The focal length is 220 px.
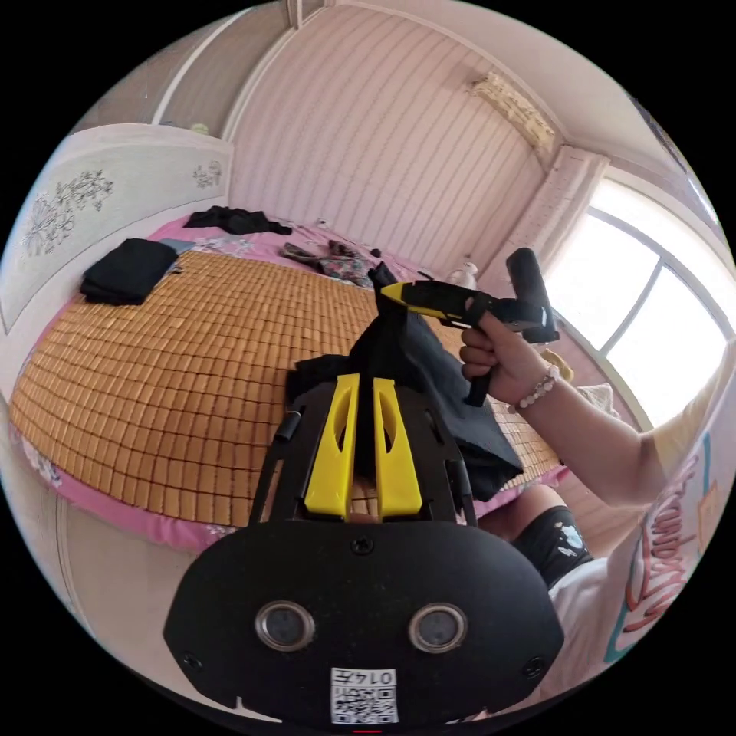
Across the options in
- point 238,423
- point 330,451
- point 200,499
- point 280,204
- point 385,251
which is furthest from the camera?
point 385,251

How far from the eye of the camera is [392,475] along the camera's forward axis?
70mm

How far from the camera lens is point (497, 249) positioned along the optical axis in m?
1.89

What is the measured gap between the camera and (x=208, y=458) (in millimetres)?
235

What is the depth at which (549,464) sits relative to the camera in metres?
0.57

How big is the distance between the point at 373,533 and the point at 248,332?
19.29 inches

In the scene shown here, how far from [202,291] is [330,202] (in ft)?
4.99

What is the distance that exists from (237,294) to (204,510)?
0.53m

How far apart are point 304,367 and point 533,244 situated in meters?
2.39

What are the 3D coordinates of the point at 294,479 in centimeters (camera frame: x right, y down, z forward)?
(-2.6, 3.6, 6.6)

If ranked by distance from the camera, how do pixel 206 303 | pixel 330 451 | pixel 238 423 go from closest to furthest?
pixel 330 451
pixel 238 423
pixel 206 303

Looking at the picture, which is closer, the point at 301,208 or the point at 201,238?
the point at 201,238

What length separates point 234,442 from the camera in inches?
10.61

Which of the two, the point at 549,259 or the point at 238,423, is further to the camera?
the point at 549,259

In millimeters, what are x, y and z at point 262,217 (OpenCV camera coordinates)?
(-678, -984, 1028)

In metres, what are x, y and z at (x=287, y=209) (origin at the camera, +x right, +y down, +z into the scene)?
(-0.683, -1.344, 1.367)

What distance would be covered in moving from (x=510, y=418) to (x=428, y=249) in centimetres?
183.9

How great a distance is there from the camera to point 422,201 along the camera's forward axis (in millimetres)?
1496

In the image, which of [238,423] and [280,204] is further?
[280,204]

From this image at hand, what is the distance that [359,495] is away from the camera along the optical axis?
0.29 m

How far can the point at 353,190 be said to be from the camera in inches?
53.70

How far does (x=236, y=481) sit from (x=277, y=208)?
1947mm

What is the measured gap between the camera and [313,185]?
50.15 inches
